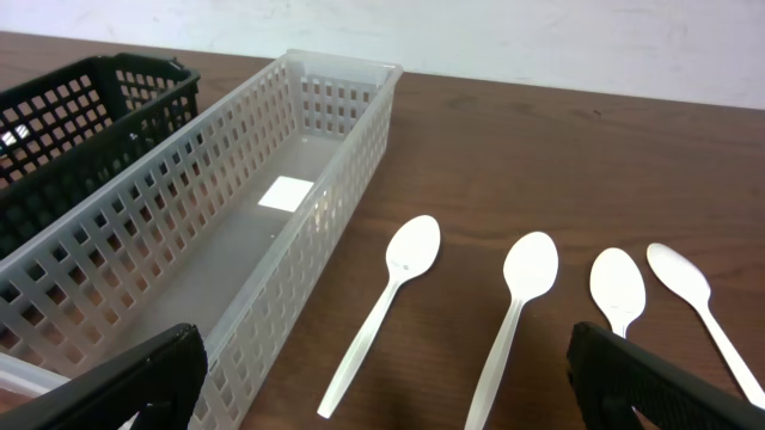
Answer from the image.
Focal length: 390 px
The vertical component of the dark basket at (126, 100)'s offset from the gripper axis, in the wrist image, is 1.3 cm up.
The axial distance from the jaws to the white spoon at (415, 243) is 20.7 cm.
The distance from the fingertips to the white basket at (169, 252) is 25.3 cm.
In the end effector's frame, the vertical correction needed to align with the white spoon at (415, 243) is 8.2 cm down.
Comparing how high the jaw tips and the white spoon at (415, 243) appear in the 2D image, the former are lower.
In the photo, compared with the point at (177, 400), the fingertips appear higher.
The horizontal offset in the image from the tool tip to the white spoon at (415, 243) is 2.8 cm right.
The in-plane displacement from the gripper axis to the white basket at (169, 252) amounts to 16.0 cm left and 7.7 cm down.
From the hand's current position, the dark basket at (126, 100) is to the left.
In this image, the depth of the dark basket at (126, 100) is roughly 39.0 cm.
